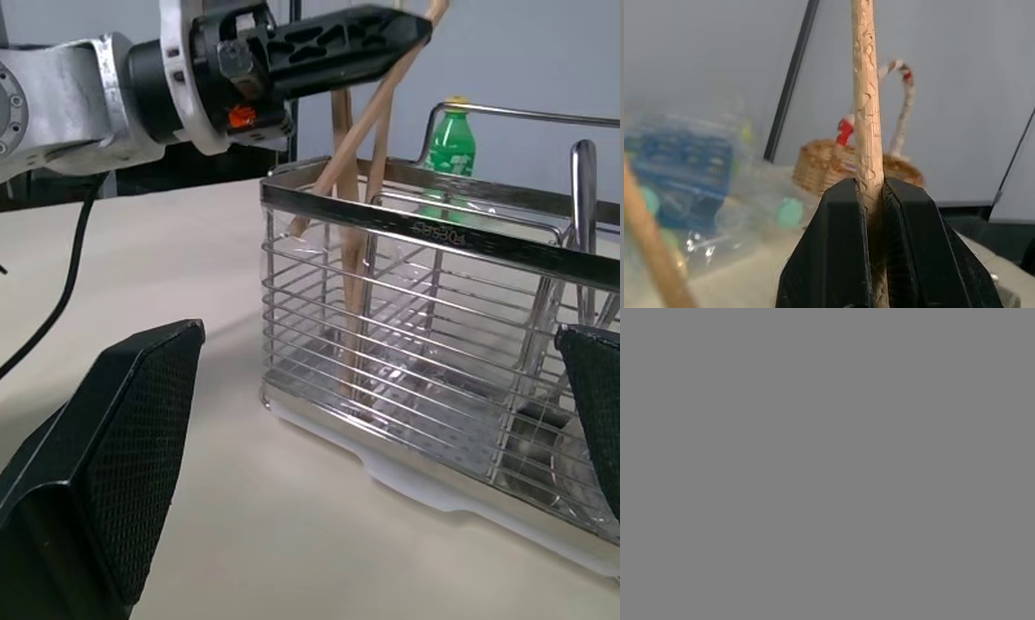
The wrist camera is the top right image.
As seen in the photo, which lies farther from the camera: the spot at pixel x=951, y=273 or the wooden chopsticks at x=860, y=74?
The wooden chopsticks at x=860, y=74 sits farther back.

Give me the range from the camera to the spot at pixel x=701, y=153.
That's 0.454 metres.

Please compute the straight-line distance between the wooden chopsticks at x=860, y=74 and the spot at pixel x=867, y=163.
About 0.023 metres, straight-line.

Which of the spot at pixel x=895, y=234 and the spot at pixel x=675, y=200 is at the front, depth-wise?
That would be the spot at pixel x=895, y=234.

How far from the spot at pixel x=701, y=153 is the spot at pixel x=710, y=185?
Somewhere around 0.053 metres.

By how much does the camera's distance to the spot at pixel x=710, y=185 exceed its distance to the spot at pixel x=867, y=163?
Around 0.327 metres, I think.

Distance from the spot at pixel x=675, y=200 to the spot at pixel x=951, y=273?
Just about 0.351 metres.

